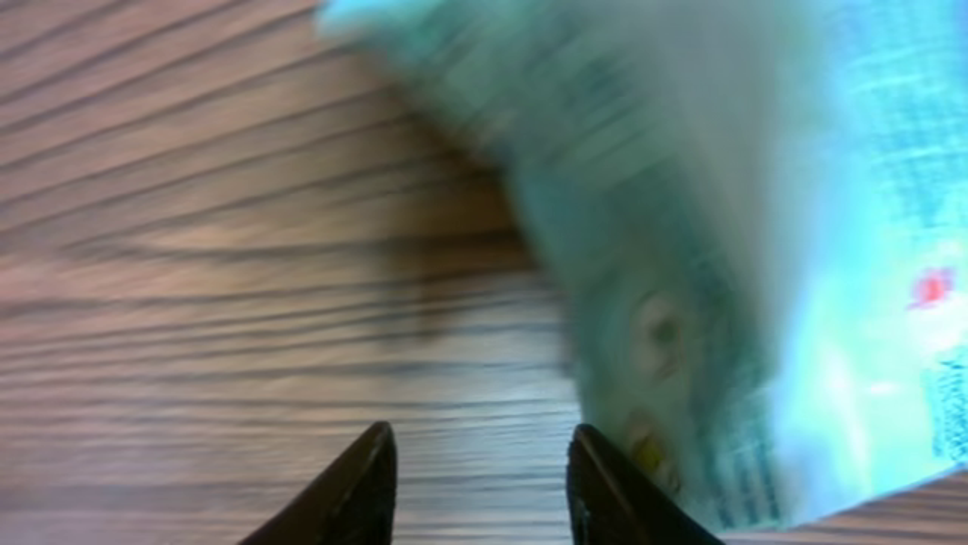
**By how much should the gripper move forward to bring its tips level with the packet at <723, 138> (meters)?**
Approximately 0.017m.

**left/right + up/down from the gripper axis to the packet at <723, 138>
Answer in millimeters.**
44mm right and 56mm up.

